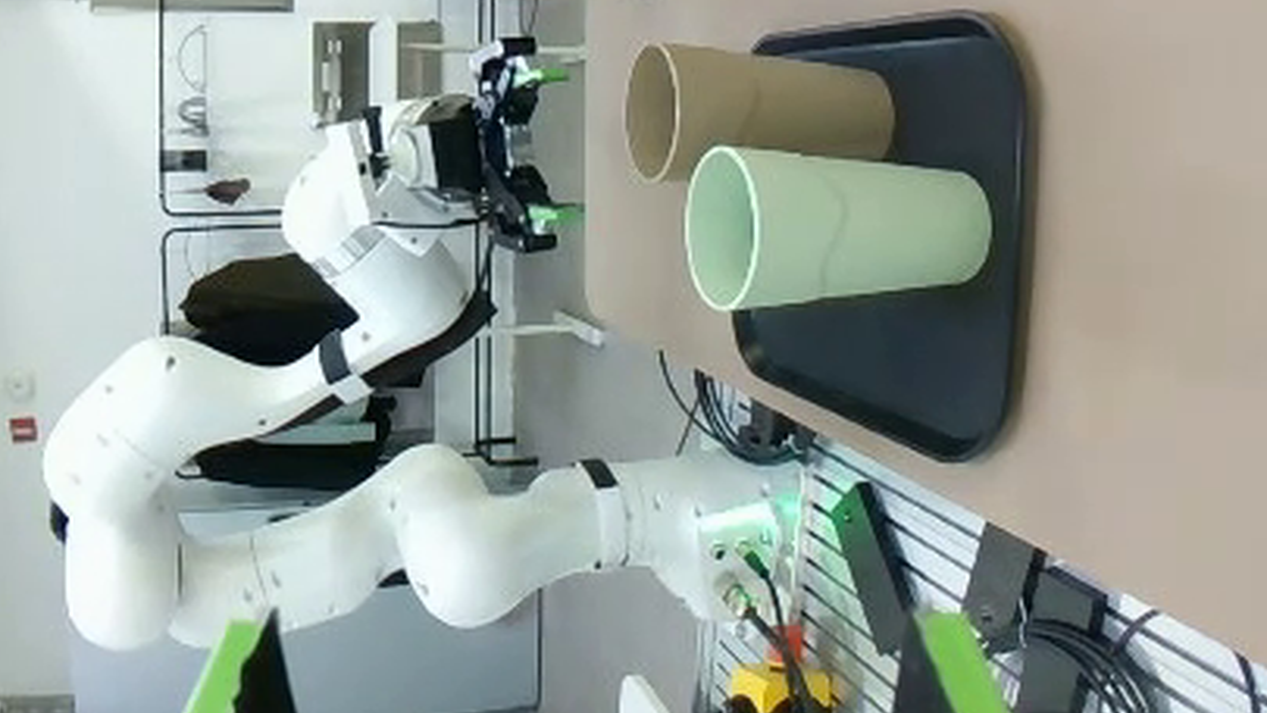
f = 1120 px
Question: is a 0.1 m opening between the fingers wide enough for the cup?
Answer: yes

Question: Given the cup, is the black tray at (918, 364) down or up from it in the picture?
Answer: down

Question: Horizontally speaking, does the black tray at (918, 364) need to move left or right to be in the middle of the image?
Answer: left

